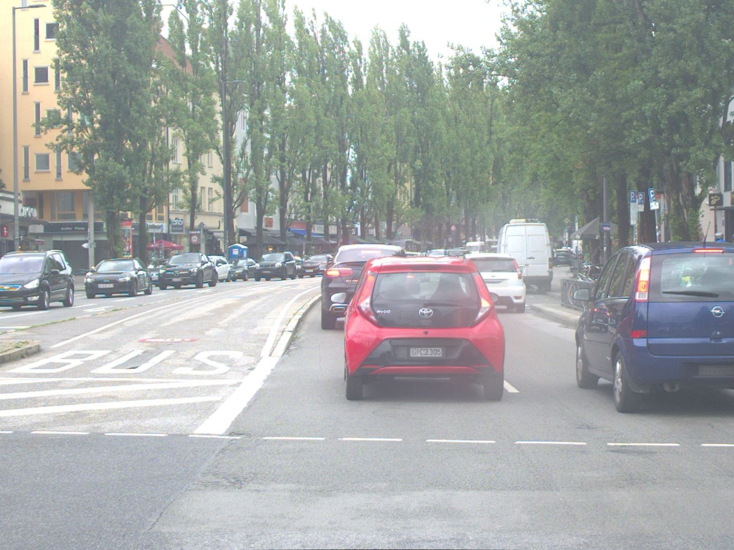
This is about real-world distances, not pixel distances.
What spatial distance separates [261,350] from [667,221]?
120ft

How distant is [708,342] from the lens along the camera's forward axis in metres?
13.9

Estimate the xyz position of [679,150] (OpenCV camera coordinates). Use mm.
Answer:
(9944, -3957, 49953)

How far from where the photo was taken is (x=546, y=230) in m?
57.3

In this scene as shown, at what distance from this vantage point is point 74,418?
14.4 meters

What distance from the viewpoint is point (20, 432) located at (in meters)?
13.2

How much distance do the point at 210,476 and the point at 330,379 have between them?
8.06 m

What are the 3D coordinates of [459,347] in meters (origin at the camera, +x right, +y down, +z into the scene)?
(0.90, 0.70, 15.23)

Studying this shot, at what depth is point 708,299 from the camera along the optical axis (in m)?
14.0

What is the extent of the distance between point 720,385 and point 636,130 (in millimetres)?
39669

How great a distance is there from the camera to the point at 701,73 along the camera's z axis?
46936mm

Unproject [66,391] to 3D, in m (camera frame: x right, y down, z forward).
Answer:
(-3.28, 1.27, 17.21)

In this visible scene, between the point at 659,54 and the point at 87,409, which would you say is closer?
the point at 87,409

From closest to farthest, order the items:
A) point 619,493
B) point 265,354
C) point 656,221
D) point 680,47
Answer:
point 619,493 → point 265,354 → point 680,47 → point 656,221

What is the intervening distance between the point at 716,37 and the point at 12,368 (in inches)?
1252

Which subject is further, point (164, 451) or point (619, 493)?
point (164, 451)

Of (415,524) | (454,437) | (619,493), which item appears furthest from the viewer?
(454,437)

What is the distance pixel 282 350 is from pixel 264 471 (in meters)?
12.5

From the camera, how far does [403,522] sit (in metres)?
8.89

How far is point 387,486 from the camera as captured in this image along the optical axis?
1027 centimetres

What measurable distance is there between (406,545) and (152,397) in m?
8.56

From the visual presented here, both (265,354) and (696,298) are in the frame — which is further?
(265,354)

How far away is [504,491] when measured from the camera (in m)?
9.99
